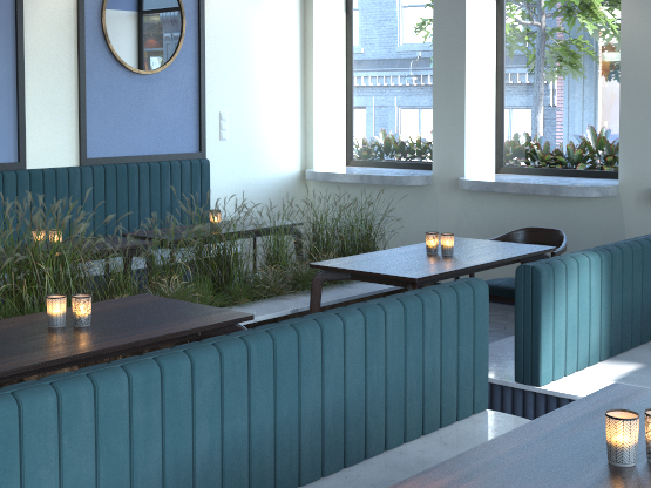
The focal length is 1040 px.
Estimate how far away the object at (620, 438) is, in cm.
249.9
